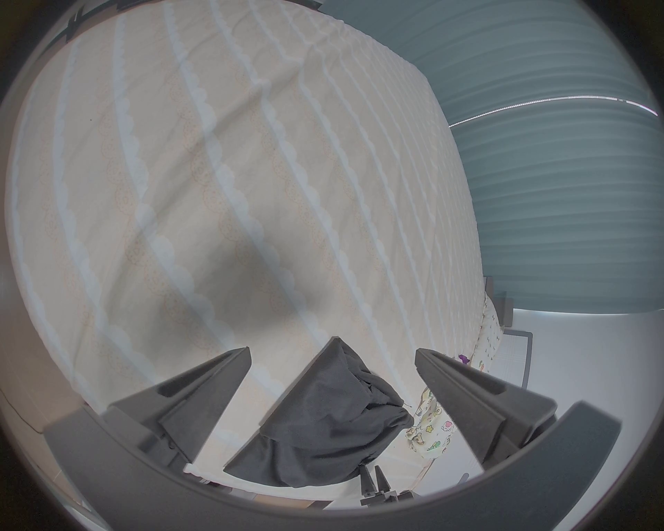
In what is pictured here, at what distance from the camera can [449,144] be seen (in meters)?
0.651

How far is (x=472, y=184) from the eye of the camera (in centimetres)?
105.1

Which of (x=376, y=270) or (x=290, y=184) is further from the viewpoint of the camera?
(x=376, y=270)

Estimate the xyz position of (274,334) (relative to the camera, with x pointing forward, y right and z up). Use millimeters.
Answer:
(168, -55, -69)

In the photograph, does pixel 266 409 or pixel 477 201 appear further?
pixel 477 201

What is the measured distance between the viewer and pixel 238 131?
0.454ft

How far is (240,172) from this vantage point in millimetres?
145

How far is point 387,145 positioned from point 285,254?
0.286 metres

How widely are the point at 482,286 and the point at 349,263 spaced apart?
1344mm

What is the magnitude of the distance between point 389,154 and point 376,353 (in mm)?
354

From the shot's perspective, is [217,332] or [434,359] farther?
[217,332]

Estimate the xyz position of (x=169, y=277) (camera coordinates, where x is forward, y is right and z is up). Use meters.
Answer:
(0.112, -0.127, -0.010)

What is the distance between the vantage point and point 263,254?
16.2 cm

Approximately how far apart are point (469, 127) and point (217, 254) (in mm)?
1562

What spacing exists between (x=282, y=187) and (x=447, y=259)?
1.666 ft

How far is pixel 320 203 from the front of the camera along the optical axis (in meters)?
0.200

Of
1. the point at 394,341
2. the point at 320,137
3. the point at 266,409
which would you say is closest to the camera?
the point at 266,409

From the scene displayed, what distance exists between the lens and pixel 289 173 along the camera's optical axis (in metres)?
0.176

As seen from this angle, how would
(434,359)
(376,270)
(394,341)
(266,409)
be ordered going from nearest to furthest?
(434,359) → (266,409) → (376,270) → (394,341)

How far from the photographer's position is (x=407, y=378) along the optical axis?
0.344 meters

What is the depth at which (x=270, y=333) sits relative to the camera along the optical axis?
0.542ft

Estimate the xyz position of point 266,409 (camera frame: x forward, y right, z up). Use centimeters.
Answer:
(15.6, -7.0, -15.6)

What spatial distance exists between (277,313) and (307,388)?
9.3 cm
